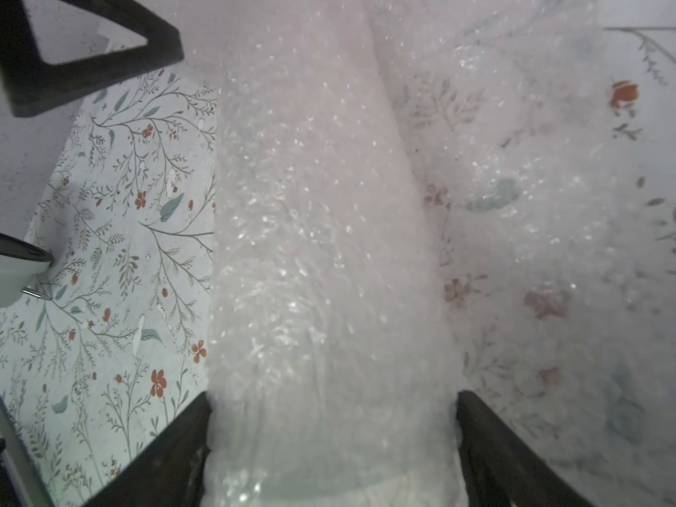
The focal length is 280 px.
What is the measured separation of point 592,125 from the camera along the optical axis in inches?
5.11

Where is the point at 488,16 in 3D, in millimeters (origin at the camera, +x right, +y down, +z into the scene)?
(87, -128, 162)

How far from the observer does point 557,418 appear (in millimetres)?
116

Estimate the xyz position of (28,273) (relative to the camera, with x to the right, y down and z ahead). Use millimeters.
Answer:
(-329, 20, 300)

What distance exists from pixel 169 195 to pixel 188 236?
2.10 inches

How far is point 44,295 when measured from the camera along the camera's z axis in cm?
31.3

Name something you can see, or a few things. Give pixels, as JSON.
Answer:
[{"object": "wrapped vase", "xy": [320, 242]}]

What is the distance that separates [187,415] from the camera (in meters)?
0.081

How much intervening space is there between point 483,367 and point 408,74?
16.2 centimetres

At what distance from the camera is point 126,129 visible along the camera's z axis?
323 millimetres

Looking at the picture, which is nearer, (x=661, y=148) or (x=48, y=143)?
(x=661, y=148)

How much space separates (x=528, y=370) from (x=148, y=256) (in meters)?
0.291

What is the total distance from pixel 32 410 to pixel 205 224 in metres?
0.269

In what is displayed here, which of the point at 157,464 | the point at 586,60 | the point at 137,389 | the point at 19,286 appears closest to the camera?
the point at 157,464

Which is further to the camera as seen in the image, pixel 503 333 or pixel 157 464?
pixel 503 333

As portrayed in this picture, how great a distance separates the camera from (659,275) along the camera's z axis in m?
0.111

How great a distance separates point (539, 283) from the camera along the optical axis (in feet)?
0.417

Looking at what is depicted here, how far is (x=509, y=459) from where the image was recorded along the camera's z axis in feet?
0.224
